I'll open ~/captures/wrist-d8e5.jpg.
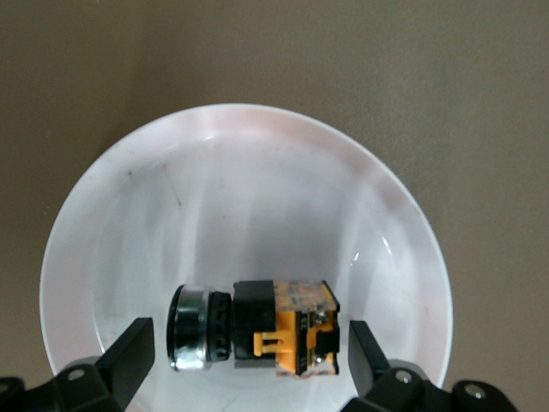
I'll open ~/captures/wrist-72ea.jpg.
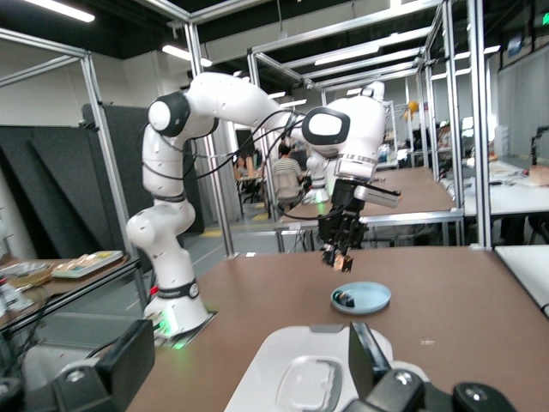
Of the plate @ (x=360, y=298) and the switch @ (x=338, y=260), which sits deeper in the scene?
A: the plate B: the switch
A
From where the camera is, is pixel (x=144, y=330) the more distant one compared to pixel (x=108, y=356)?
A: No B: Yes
B
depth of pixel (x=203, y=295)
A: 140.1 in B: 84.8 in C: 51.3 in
C
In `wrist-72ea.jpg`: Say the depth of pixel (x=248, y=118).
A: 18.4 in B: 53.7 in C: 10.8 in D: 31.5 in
D
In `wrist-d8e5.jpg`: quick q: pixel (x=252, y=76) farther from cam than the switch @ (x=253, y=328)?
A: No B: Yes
B
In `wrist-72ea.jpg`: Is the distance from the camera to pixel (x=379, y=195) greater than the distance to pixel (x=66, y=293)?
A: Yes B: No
B
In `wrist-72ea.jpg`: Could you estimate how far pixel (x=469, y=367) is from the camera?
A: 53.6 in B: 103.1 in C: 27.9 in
C
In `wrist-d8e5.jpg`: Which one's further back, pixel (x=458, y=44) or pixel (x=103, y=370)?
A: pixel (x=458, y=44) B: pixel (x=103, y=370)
A
